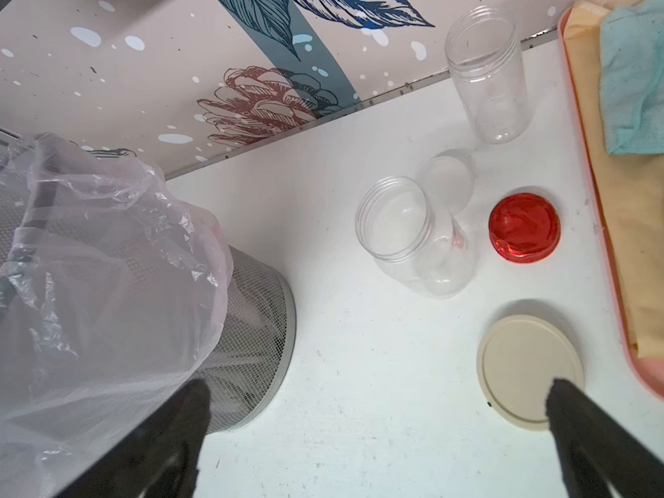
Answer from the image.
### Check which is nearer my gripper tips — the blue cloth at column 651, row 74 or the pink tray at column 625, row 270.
the pink tray

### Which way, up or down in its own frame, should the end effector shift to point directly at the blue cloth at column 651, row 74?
up

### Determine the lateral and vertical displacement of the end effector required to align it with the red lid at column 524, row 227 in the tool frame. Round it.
right: 14 cm / down: 8 cm

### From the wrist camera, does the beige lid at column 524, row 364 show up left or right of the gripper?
right

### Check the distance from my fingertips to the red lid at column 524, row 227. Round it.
~27 cm

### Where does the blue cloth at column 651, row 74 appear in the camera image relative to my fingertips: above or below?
above

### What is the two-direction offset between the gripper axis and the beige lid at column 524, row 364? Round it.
right: 12 cm / down: 15 cm

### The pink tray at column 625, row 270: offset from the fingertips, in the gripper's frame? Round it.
right: 19 cm / down: 8 cm / forward: 16 cm

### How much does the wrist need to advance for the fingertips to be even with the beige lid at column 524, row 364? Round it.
~14 cm

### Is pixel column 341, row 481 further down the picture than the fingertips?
yes

